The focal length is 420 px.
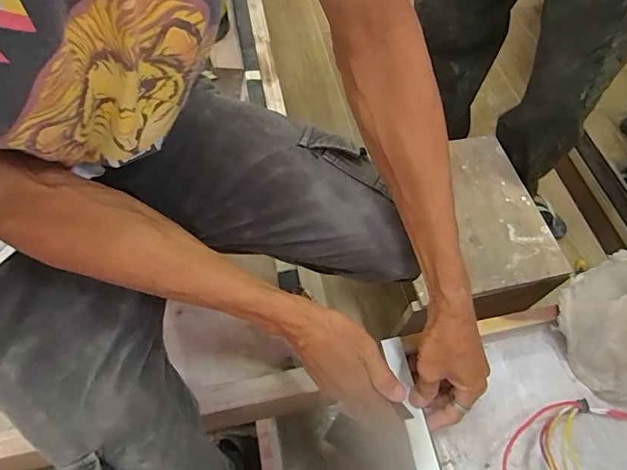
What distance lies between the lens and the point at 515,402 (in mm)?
474

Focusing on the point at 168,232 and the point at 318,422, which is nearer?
the point at 168,232

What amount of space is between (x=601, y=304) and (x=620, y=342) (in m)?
0.046

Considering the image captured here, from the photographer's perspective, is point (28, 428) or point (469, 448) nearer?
point (28, 428)

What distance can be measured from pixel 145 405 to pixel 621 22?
80.7 cm

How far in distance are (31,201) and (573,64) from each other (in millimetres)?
753

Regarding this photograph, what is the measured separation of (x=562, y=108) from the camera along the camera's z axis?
707 millimetres

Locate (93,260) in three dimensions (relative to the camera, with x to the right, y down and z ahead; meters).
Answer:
(-0.171, 0.019, 0.337)

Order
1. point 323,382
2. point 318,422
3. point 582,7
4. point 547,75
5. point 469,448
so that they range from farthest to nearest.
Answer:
point 318,422 > point 547,75 > point 582,7 > point 469,448 > point 323,382

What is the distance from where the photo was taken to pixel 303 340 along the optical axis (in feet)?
1.308

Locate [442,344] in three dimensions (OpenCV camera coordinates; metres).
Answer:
(0.122, 0.102, 0.391)

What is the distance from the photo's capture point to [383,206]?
1.378ft

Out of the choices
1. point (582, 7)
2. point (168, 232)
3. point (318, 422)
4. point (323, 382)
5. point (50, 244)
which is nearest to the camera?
point (50, 244)

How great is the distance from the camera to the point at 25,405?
374 mm

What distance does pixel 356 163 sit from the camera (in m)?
0.431

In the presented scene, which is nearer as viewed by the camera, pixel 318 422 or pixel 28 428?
pixel 28 428

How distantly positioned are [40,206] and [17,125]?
95mm

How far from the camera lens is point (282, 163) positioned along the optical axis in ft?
1.376

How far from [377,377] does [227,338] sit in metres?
0.330

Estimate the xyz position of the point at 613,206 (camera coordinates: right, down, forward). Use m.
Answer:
(0.809, -0.076, 1.103)

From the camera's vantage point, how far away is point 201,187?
1.408 feet

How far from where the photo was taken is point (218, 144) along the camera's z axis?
42.6 cm

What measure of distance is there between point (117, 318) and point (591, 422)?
51.7cm
